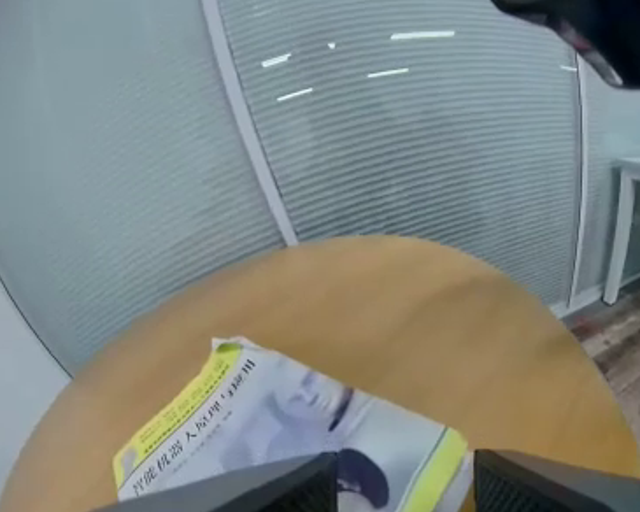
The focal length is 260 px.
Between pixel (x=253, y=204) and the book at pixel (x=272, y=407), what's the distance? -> About 66.7 centimeters, straight-line.
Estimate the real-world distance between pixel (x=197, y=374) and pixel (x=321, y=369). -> 17.3 centimeters or so.
